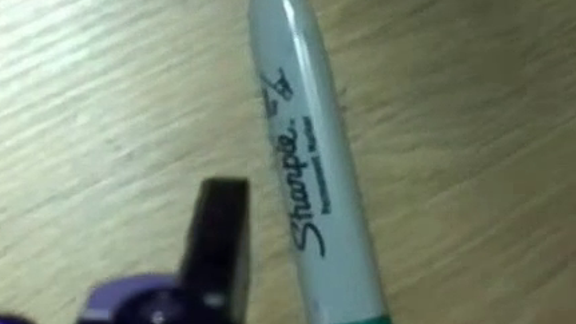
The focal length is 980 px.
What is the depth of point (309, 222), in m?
0.25
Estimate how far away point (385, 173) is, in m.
0.27
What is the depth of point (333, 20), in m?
0.27
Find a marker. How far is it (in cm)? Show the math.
Location: (314, 180)
Opposite edges: (288, 208), (360, 191)
Apparent size = √((360 − 288)² + (208 − 191)²) = 74 px
Physical size ≈ 1.9 cm
Depth = focal length × physical size / apparent size = 980 × 1.9 / 74 = 25.2 cm
